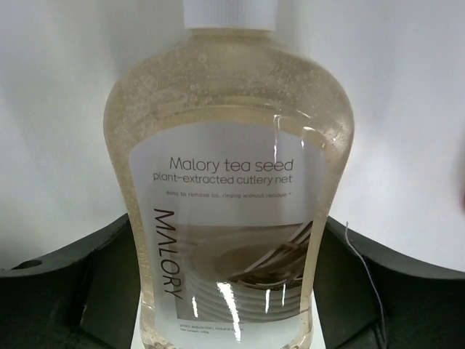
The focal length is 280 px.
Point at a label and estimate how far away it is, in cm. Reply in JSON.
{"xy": [227, 190], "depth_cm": 9.2}
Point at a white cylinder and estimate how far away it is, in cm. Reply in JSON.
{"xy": [240, 14], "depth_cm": 8.6}
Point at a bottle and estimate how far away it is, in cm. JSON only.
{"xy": [228, 127], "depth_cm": 8.4}
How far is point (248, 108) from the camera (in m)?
0.082
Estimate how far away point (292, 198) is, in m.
0.096
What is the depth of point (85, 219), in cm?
15.0
